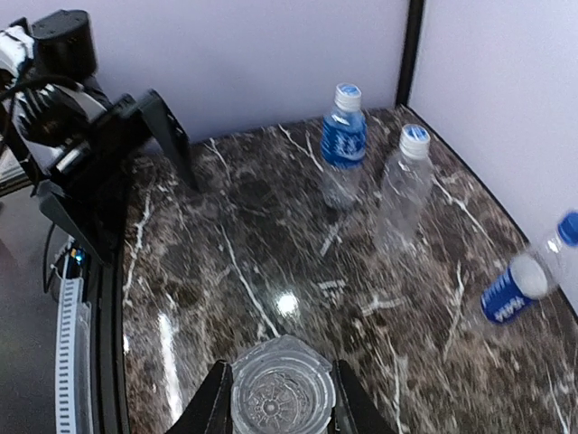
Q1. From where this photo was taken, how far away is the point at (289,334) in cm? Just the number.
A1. 39

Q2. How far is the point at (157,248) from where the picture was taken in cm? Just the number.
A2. 49

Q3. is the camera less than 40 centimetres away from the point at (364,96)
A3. nope

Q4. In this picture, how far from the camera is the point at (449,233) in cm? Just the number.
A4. 48

